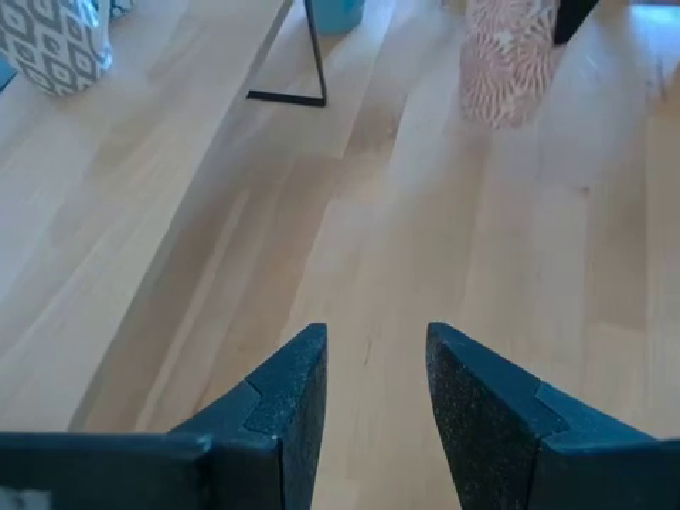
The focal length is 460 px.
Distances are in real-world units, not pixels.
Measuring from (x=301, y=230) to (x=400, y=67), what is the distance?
233 mm

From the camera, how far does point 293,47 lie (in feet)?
1.84

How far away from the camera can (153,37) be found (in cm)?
36.4

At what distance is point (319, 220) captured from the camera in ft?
1.44

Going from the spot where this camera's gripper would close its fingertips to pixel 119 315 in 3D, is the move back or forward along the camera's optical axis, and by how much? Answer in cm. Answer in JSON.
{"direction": "forward", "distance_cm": 14.1}

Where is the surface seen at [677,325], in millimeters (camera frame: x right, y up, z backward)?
(262, -55, -356)

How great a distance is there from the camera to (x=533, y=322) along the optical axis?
370mm

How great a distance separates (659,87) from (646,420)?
1.100 feet

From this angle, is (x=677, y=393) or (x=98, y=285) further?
(x=677, y=393)

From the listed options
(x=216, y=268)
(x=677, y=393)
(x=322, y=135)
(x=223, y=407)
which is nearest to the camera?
(x=223, y=407)

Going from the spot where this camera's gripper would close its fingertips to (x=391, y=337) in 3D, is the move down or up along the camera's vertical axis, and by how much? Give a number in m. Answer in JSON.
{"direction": "down", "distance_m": 0.048}

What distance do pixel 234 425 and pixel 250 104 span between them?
51.3 cm

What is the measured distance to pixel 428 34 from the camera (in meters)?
0.54

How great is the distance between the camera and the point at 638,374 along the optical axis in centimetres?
34.2

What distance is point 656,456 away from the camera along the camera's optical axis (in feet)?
0.13

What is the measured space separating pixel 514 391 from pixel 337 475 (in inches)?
11.82

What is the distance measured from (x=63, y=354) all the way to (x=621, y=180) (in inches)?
18.11

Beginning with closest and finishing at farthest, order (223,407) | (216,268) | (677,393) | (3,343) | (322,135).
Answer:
1. (223,407)
2. (3,343)
3. (677,393)
4. (216,268)
5. (322,135)

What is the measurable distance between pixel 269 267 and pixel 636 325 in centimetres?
30.7

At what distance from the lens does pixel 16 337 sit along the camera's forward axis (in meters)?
0.25

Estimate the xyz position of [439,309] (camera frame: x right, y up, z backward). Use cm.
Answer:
(8.3, -4.6, -38.4)

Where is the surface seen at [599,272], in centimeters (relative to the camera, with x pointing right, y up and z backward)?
(21.6, -1.5, -38.3)

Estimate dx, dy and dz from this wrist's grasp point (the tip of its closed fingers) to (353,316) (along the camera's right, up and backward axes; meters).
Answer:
(0.003, -0.032, -0.281)

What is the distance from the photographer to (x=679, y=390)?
0.33 meters

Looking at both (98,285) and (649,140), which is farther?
(649,140)

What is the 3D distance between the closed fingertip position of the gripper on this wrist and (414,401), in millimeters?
264

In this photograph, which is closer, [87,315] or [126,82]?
[87,315]
